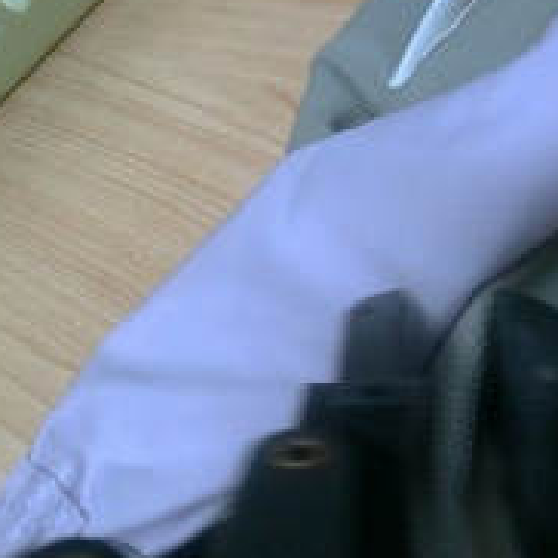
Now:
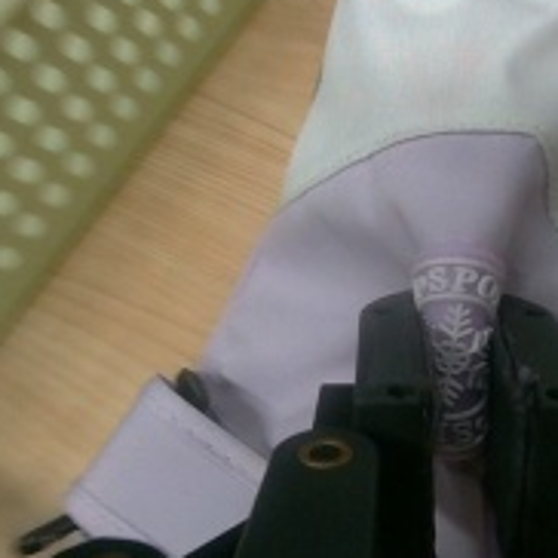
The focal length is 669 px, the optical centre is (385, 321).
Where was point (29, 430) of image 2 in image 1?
out of view
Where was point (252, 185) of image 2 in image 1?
[103, 147]
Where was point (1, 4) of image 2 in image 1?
out of view
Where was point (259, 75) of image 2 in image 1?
[129, 27]
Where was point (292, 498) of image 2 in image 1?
on the gripper
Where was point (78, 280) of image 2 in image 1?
out of view
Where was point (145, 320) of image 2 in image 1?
out of view
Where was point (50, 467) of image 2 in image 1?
out of view
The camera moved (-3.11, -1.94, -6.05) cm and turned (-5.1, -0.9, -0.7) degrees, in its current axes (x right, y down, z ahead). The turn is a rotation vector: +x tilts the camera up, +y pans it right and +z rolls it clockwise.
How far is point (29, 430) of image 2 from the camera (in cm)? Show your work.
Same point in image 1: out of view, so can't triangulate
Depth by eye: about 23.8 cm
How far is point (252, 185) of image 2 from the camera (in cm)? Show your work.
Same point in image 1: (103, 147)
Lens distortion: small
Corrected for the turn = (103, 147) rotated by (5.1, 0.9, 0.7) degrees = (110, 80)
Shift in x = 110 - 252 = -142 px
Pixels from centre = 110 - 385 = -275 px
Depth = (focal length * move right - pixels from centre * move ahead) / shift = (669 * (-3.11) - (-275) * (-6.05)) / (-142) = (-2080.59 - 1663.75) / (-142) = -3744.34 / (-142) = 26.4 cm
